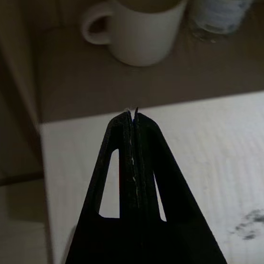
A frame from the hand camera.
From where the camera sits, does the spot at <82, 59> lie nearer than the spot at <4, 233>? yes
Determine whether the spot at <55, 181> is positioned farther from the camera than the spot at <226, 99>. no
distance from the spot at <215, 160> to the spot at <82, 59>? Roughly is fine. 8 in
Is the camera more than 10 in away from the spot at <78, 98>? yes
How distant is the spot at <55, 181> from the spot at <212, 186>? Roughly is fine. 7 in
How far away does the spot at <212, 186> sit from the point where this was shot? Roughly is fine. 14 in
